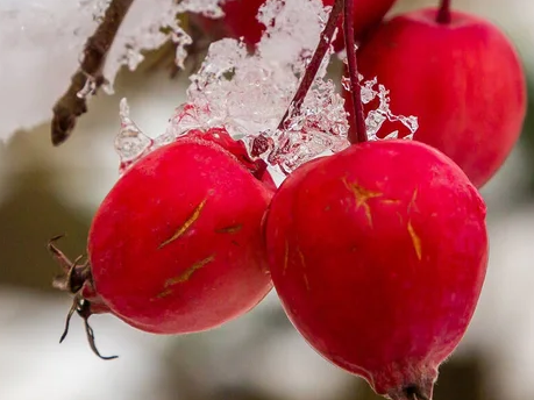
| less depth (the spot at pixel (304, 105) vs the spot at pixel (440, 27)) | the spot at pixel (304, 105) |
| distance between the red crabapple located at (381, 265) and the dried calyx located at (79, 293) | 32 mm |
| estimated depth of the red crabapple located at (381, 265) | 115 mm |
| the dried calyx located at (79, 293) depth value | 130 mm |
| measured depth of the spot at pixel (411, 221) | 117 mm |
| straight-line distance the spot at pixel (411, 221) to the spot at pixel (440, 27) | 40 mm |
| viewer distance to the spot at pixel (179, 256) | 123 mm |
